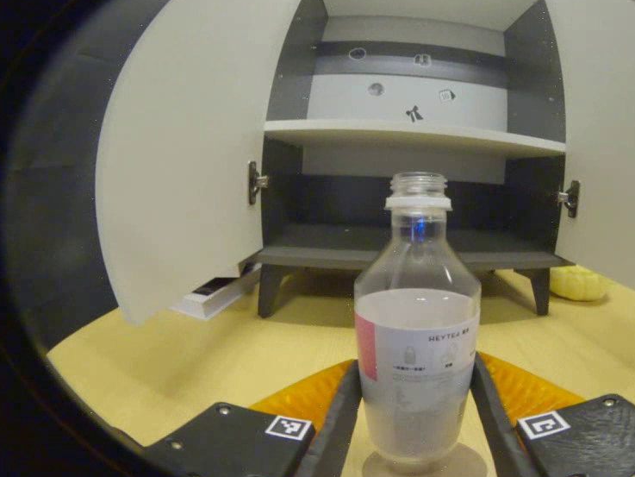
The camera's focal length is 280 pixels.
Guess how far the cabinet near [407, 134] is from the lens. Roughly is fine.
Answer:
Roughly 34 cm.
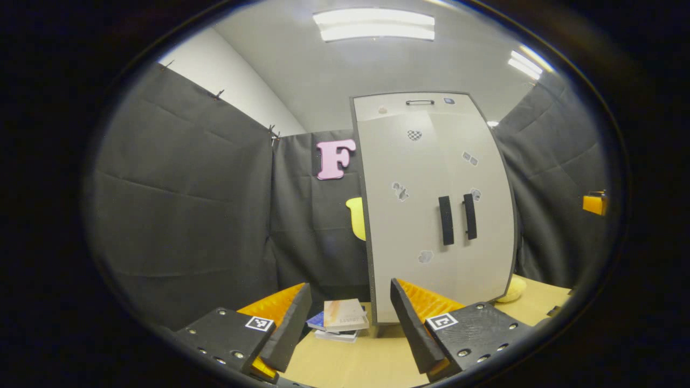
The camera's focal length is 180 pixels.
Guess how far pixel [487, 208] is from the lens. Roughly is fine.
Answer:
Roughly 42 cm.
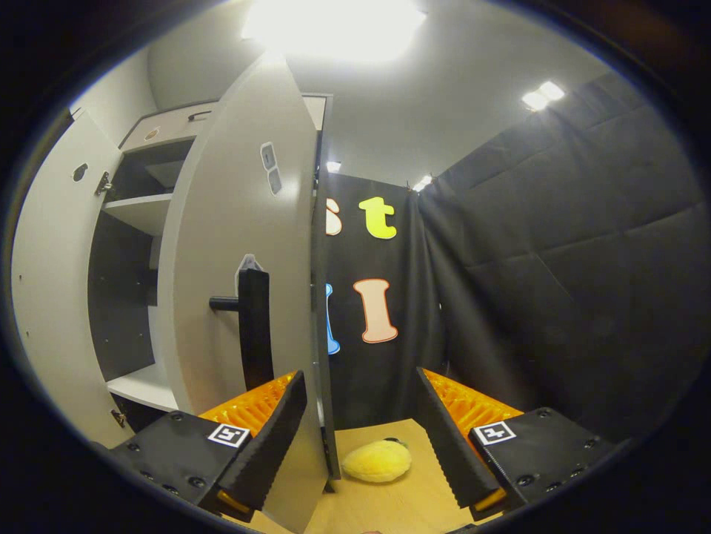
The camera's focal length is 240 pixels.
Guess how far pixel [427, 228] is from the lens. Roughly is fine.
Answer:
Roughly 119 cm.
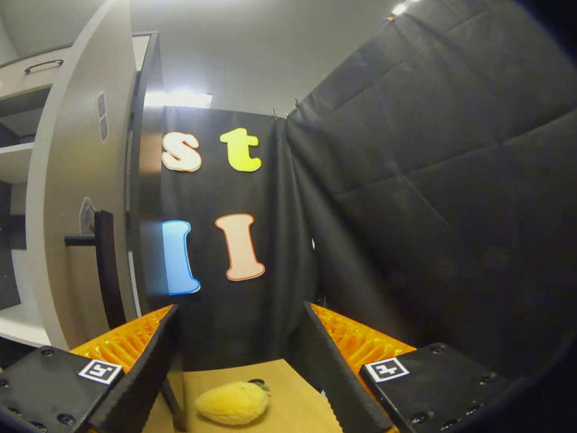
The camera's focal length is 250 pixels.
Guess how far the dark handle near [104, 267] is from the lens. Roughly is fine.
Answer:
Roughly 13 cm.
